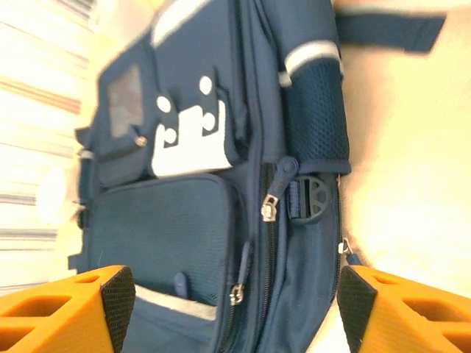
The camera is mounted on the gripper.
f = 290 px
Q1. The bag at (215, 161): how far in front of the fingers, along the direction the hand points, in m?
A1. ~0.148m

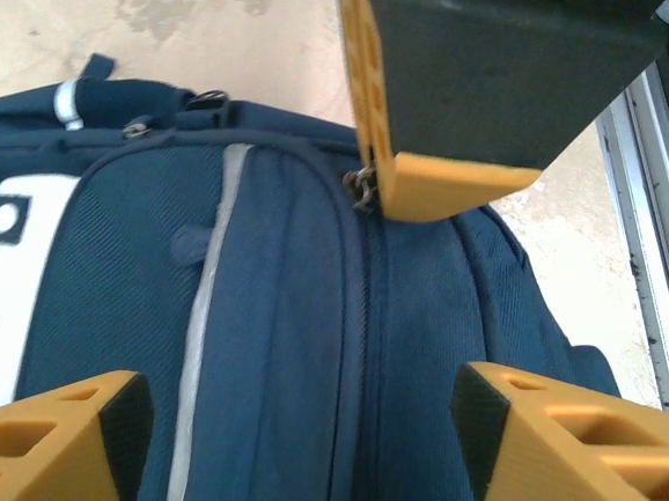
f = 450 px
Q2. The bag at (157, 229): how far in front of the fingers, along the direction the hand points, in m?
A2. ~0.088m

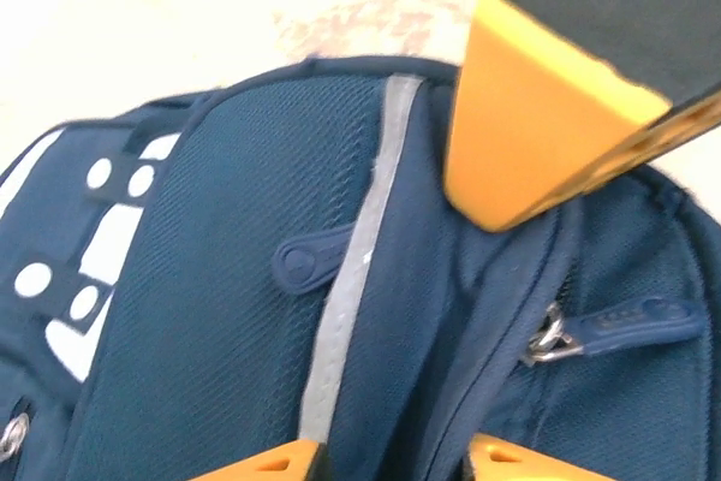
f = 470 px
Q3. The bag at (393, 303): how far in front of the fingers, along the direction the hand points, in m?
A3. ~0.017m

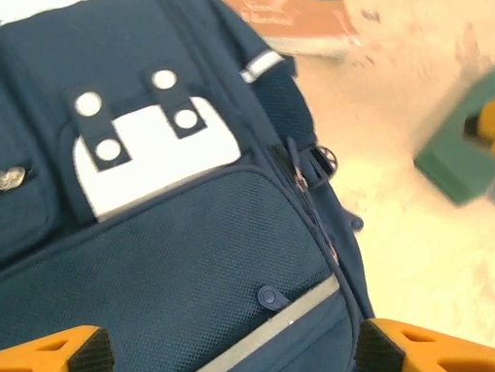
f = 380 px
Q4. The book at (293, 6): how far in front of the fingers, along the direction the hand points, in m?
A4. ~0.385m

